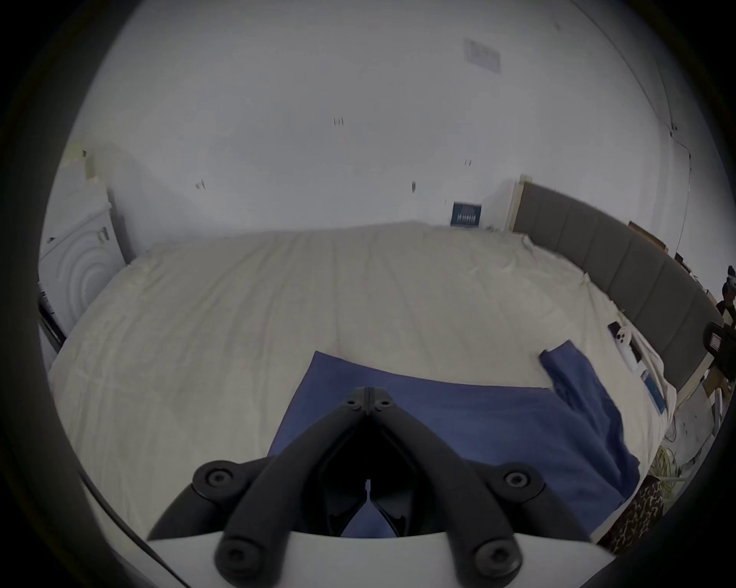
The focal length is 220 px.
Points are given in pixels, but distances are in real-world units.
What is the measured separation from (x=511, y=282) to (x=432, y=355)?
0.39 meters

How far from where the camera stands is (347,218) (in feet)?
3.05

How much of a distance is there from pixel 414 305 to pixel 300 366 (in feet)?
0.85

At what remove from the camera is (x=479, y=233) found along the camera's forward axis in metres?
0.89

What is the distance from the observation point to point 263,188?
78.4 cm

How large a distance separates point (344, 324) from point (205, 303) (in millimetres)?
346

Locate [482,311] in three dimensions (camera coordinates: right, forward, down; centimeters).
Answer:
(25.5, 44.3, 3.7)

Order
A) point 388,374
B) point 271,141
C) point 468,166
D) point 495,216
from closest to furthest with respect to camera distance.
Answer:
1. point 388,374
2. point 271,141
3. point 468,166
4. point 495,216

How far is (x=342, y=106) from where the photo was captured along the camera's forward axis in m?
0.65

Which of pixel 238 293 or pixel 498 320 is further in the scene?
pixel 238 293

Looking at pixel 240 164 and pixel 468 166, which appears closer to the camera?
pixel 240 164

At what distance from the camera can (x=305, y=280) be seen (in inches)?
20.45

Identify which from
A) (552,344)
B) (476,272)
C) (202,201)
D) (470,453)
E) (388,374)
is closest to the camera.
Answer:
(470,453)

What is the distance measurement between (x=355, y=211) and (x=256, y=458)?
36.41 inches

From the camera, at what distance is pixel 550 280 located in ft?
1.83

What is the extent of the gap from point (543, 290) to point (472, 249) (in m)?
0.30

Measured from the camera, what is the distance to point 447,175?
0.87 meters

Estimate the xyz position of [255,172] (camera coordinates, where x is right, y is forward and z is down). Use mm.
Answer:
(-476, 737, -516)

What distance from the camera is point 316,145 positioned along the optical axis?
72.7 cm

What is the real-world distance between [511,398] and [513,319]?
0.21m

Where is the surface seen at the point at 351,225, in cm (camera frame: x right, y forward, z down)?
(-7.9, 95.1, -31.6)

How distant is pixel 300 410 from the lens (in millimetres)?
255
